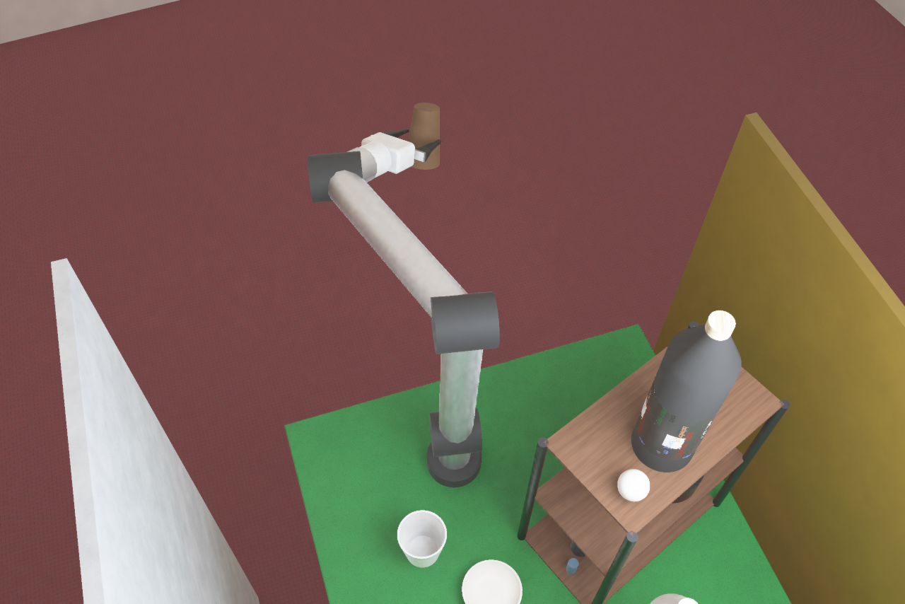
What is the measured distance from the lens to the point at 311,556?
8.030 feet

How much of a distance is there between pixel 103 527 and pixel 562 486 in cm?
70.5

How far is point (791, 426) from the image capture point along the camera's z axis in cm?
147.9

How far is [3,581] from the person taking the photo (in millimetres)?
2395

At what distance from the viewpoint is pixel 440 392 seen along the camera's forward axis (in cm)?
134.8

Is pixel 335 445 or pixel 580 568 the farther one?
pixel 335 445

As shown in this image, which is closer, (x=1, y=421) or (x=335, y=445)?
(x=335, y=445)

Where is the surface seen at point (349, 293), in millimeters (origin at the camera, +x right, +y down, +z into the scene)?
(-350, -30, 2967)

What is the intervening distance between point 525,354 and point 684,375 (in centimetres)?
182.1

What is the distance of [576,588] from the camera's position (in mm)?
1484

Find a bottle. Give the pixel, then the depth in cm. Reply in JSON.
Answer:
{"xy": [686, 393], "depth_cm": 103.5}

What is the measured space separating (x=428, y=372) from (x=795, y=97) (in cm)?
197.3

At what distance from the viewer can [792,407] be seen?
1.461 meters

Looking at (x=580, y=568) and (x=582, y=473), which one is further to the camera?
(x=580, y=568)

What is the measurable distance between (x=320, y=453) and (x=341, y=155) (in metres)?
0.573

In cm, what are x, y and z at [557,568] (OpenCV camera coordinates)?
(18.1, 45.8, 150.2)

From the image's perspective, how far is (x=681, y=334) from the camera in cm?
104.4

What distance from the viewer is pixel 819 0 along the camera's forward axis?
3932mm
